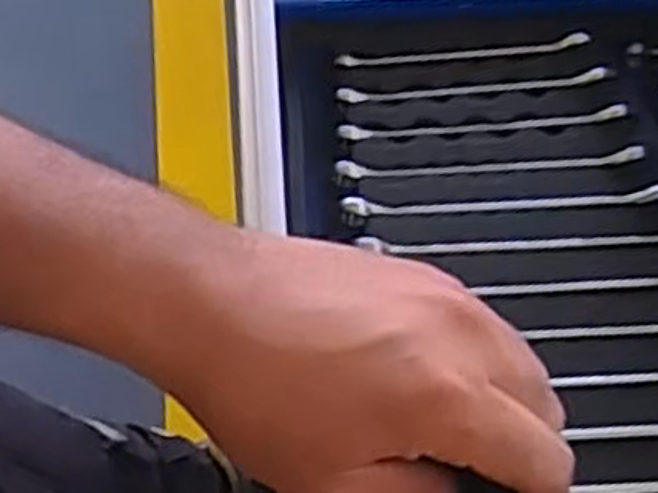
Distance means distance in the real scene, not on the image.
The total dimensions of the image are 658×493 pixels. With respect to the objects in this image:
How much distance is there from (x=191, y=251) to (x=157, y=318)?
22 mm

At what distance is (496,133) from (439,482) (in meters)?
0.32

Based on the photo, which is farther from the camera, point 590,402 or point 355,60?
point 355,60

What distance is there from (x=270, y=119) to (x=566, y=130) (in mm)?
170

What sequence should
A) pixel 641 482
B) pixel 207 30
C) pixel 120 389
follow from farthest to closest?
pixel 207 30 → pixel 120 389 → pixel 641 482

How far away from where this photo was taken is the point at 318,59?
624 millimetres

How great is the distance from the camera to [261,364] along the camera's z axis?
311mm

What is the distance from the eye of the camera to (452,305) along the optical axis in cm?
31.8

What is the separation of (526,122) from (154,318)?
362 millimetres

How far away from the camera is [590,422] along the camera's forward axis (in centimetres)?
56.7

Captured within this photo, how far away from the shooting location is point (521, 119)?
0.62m

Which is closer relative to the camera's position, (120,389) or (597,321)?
(597,321)

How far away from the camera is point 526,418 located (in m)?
0.31

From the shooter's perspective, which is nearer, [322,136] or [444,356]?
[444,356]

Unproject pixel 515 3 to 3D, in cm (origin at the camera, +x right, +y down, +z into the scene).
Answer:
(11.0, -14.3, 63.5)

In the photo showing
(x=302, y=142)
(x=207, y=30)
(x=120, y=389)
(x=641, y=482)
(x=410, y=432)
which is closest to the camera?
(x=410, y=432)

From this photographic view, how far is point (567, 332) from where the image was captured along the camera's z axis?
58.4cm

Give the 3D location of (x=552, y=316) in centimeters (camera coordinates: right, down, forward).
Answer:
(12.0, 3.8, 58.6)

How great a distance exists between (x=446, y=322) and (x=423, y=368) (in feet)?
0.06

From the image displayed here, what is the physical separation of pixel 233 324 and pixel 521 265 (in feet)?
1.03

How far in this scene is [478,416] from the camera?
30.2cm

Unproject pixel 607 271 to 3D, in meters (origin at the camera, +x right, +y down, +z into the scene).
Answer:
(0.152, 0.014, 0.593)

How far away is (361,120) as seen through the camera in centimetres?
61.9
